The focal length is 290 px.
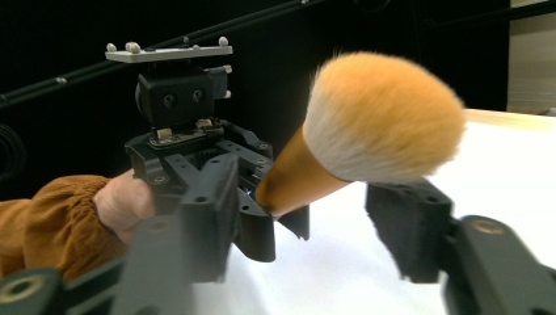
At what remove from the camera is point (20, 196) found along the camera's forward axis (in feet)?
3.271

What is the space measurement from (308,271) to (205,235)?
23.7 cm

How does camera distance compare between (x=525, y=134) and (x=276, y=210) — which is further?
(x=525, y=134)

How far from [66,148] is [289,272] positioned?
106.4cm

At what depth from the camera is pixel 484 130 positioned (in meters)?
0.420

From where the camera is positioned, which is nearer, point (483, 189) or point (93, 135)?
point (483, 189)

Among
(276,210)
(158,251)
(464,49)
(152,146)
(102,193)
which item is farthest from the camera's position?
(464,49)

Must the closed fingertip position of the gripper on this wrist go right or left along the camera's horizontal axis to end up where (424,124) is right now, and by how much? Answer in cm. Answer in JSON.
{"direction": "right", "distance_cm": 1.7}

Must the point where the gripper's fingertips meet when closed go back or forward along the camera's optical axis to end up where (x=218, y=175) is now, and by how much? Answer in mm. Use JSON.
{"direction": "back", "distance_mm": 26}

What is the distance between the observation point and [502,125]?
45.3 centimetres

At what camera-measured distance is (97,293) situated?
0.203ft

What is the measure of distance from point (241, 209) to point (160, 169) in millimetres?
66

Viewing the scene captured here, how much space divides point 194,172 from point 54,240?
0.517 feet

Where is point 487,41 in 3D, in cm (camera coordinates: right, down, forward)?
(79.5, -43.7, 107.1)

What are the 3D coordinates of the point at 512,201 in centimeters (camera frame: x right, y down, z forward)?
(23.0, 4.4, 27.7)

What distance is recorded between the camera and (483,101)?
1.177 metres

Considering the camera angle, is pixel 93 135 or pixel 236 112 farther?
pixel 236 112

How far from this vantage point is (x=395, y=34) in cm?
141.2

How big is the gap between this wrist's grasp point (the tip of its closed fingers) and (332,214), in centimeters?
26.1

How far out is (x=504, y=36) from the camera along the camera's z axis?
1.027 metres

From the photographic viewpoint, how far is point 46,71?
0.939 meters

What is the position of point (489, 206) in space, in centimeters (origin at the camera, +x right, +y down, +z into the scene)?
(21.1, 5.0, 28.1)

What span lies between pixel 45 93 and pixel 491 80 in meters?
1.636

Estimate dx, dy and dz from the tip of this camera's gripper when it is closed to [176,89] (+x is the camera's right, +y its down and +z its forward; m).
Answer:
(-0.073, -0.049, 0.068)

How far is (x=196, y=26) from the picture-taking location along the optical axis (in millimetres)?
1085

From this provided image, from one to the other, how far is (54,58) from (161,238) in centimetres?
118.1

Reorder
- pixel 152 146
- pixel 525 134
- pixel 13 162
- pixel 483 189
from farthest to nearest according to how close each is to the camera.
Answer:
pixel 13 162, pixel 525 134, pixel 483 189, pixel 152 146
